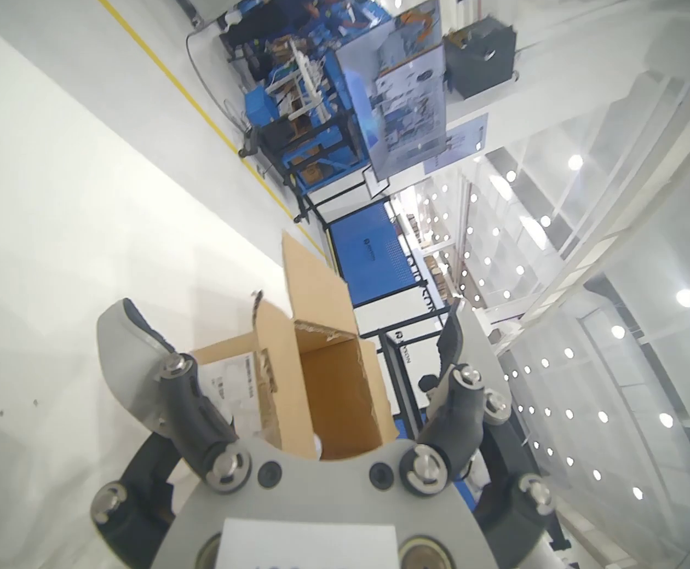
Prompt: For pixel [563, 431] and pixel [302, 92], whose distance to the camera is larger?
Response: Pixel [563, 431] sits farther back.

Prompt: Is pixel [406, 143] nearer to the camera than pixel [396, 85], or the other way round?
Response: The nearer one is pixel [396, 85].

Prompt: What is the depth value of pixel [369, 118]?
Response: Roughly 2.39 meters.

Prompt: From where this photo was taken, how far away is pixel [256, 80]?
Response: Close to 3.50 meters.

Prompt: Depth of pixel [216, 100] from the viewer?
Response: Around 2.15 meters.

